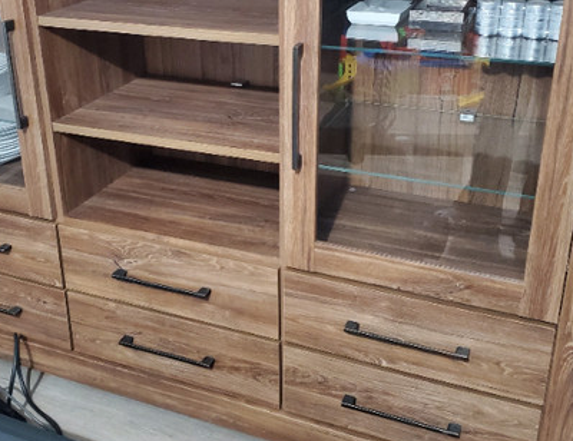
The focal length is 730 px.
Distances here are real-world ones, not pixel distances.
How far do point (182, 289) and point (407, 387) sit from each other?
1.83 feet

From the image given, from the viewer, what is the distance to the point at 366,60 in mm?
1456

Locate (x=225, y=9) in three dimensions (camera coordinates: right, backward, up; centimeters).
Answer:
(-14, -161, 47)

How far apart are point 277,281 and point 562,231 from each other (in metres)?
0.61

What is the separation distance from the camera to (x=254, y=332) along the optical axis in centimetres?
172

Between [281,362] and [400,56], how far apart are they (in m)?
0.76

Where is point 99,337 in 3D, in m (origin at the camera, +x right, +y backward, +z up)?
(-0.49, -1.91, -0.30)

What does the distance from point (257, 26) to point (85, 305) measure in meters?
0.88

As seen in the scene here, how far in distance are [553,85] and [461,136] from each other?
12.6 inches

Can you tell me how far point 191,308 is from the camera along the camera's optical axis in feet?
5.77

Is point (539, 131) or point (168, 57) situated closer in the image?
point (539, 131)

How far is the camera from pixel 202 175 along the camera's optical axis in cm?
200

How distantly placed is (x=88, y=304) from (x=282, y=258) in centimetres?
59

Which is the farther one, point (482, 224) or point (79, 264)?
point (79, 264)

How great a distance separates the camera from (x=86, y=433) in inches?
75.8

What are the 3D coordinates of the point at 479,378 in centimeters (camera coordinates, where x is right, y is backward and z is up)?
(39, -154, -32)

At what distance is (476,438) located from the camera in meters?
1.61

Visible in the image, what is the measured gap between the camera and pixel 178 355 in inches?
72.1

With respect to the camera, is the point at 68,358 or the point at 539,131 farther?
the point at 68,358

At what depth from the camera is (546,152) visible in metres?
1.28

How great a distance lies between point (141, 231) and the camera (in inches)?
68.1
